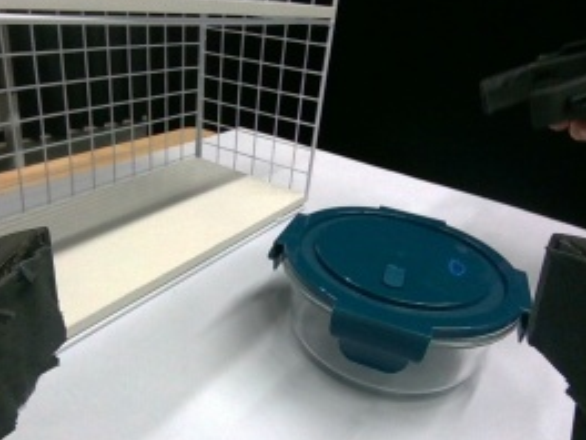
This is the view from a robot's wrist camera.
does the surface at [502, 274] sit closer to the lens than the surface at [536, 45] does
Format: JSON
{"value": true}
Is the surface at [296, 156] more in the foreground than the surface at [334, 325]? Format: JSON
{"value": false}
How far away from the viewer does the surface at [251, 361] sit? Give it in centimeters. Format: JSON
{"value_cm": 30.3}
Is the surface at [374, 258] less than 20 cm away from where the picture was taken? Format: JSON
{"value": false}
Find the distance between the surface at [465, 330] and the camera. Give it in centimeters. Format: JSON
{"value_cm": 25.0}
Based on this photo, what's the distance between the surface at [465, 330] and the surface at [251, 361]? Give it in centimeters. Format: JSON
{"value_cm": 12.9}
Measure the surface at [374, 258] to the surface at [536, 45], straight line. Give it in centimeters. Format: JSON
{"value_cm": 57.1}
